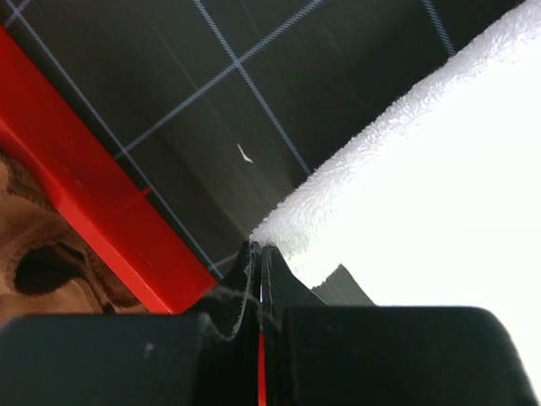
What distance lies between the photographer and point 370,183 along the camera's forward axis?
135 mm

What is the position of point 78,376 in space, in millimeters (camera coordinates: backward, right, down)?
(-30, -16, 15)

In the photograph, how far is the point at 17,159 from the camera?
182 mm

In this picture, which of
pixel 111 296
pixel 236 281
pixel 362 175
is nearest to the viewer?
pixel 236 281

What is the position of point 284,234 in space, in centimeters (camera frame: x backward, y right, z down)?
(-14.4, 0.6, 1.2)

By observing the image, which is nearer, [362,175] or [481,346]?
[481,346]

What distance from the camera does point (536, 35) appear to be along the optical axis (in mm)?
107

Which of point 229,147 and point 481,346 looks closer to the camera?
point 481,346

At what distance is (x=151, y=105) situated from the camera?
24.2 cm

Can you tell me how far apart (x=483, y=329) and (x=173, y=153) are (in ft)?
0.788

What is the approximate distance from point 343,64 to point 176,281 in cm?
16.5

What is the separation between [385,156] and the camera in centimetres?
12.9

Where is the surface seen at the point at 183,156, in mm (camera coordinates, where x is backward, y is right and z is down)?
(-252, -60, -32)

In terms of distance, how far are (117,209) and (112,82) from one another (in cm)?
8.8

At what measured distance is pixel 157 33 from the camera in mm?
223

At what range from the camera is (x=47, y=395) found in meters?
0.030

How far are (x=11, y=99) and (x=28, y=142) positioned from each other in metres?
0.032

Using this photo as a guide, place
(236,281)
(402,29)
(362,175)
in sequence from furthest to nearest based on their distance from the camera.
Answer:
1. (402,29)
2. (362,175)
3. (236,281)

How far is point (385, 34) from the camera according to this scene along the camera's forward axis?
0.659ft

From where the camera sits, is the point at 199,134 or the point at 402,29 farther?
the point at 199,134

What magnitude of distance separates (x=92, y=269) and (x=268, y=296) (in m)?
0.172

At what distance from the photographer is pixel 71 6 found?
0.742 feet

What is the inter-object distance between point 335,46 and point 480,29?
0.076 metres
